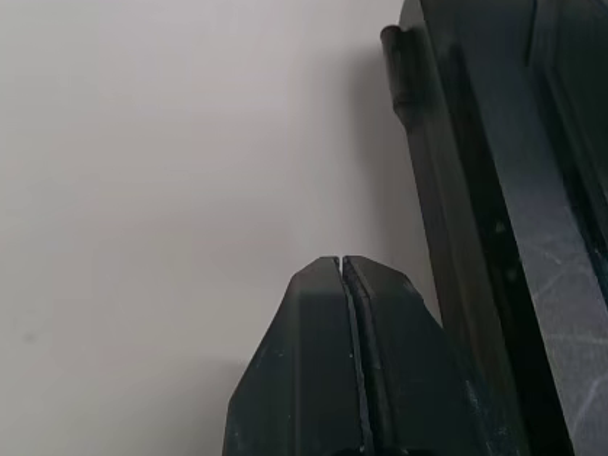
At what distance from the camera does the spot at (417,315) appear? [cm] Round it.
7 cm
